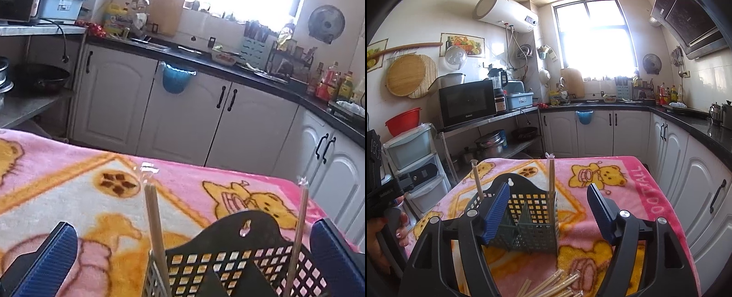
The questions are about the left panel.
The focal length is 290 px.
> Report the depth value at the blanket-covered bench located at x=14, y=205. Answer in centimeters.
roughly 37.2 cm
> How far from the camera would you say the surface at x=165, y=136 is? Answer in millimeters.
roughly 1628 mm
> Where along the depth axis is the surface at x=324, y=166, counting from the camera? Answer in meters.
roughly 1.142 m
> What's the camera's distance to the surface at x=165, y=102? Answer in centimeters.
roughly 154.6 cm
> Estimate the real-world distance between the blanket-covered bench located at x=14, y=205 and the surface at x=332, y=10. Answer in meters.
roughly 2.252 m
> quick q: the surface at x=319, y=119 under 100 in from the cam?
yes
